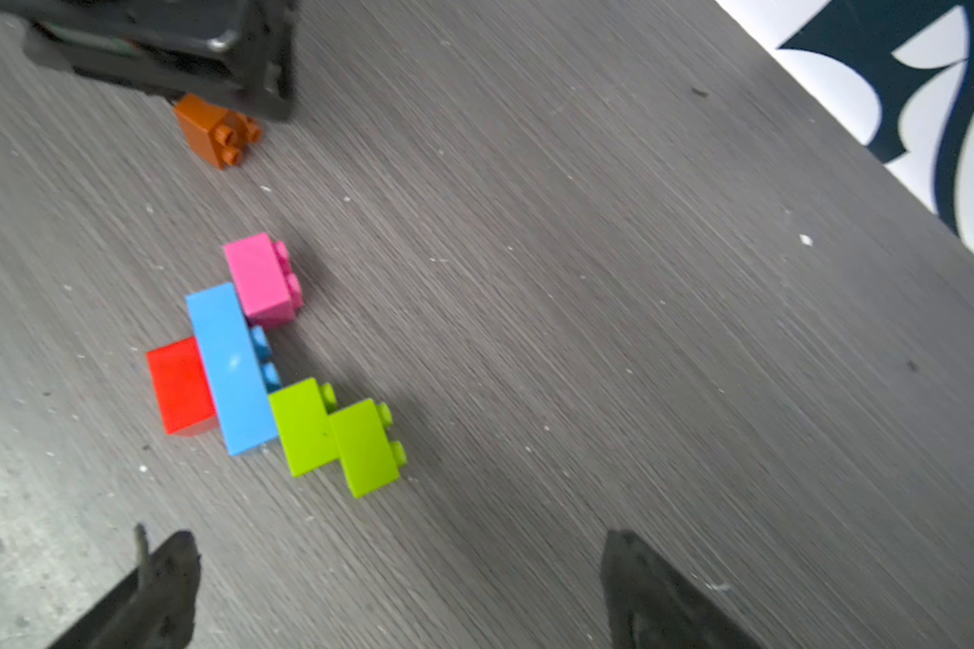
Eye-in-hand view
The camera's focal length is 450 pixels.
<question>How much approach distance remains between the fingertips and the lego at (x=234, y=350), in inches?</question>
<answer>3.5 inches</answer>
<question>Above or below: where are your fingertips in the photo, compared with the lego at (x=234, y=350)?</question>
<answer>below</answer>
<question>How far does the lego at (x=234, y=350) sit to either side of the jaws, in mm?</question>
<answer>76 millimeters to the left</answer>
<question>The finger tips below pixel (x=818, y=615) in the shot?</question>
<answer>no</answer>
